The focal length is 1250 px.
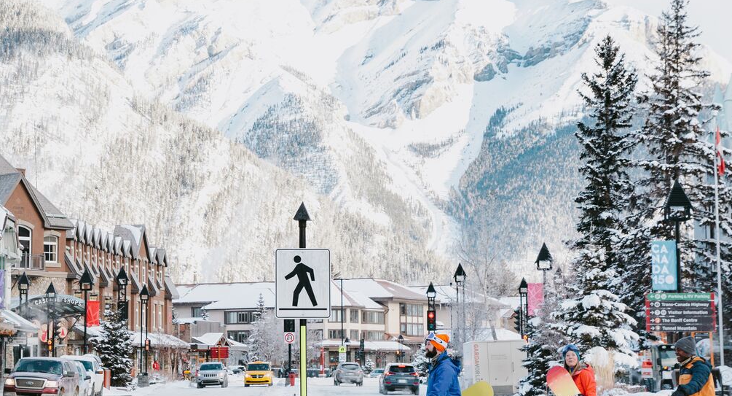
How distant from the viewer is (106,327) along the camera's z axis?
7050 cm

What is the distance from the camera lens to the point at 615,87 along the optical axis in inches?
2097

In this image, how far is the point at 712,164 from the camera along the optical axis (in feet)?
167

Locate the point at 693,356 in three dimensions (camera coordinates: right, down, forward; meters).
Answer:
(3.31, 1.61, 13.15)

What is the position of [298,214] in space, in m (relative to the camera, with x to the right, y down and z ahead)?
(-0.80, 0.19, 14.93)

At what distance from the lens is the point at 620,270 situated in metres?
51.5

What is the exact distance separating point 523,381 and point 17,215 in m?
30.8

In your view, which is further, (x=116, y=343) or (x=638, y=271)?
(x=116, y=343)

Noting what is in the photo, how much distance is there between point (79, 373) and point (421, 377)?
94.2 feet

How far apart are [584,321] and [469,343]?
399 inches

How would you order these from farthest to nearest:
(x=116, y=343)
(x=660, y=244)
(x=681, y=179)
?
1. (x=116, y=343)
2. (x=681, y=179)
3. (x=660, y=244)

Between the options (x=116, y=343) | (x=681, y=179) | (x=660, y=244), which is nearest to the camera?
(x=660, y=244)

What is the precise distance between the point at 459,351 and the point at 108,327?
19797 mm

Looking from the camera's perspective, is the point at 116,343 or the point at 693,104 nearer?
the point at 693,104

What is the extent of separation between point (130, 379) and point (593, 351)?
3506cm

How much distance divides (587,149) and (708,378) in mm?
39537

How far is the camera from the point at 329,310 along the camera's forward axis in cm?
1419

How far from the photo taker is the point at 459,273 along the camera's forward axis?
54.0 metres

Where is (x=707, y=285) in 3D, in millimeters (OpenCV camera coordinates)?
(13644, 3498, 51877)

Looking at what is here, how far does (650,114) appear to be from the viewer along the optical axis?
5205cm

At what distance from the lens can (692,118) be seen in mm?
51375

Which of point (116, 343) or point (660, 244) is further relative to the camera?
point (116, 343)

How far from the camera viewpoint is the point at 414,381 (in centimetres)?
6217
